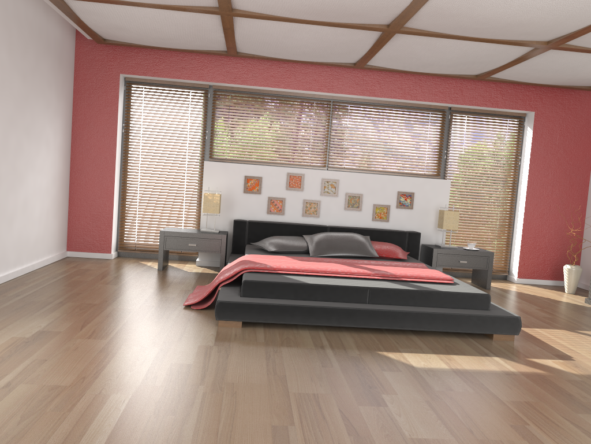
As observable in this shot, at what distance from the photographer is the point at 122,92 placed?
5.92 metres

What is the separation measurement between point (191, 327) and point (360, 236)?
243 centimetres

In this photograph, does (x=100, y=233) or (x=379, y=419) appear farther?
(x=100, y=233)

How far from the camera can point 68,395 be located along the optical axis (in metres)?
2.28

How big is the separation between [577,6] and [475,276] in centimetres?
333

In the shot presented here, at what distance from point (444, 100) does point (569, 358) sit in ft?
11.7

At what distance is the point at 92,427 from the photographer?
6.62 ft

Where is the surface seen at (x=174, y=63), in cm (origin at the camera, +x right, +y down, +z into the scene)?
(-137, -179, 579)

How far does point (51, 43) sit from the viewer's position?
16.6 feet

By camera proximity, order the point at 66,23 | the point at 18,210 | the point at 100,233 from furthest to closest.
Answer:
1. the point at 100,233
2. the point at 66,23
3. the point at 18,210

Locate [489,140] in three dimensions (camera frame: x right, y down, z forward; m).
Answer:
(2.43, -1.02, 6.42)

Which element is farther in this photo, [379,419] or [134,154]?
[134,154]

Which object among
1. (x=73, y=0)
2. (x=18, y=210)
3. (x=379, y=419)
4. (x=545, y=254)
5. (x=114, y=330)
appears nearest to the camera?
(x=379, y=419)

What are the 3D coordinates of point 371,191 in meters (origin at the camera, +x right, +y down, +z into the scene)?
(0.90, -0.36, 6.00)

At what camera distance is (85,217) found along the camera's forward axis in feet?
19.2

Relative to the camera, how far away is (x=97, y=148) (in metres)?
5.80

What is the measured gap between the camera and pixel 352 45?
189 inches

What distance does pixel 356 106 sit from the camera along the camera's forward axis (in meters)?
6.20

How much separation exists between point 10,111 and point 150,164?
1.89 metres

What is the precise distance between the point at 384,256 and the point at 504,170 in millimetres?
2270

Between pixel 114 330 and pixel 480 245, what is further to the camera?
pixel 480 245

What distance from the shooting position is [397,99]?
239 inches

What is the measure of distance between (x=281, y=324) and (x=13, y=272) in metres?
2.54
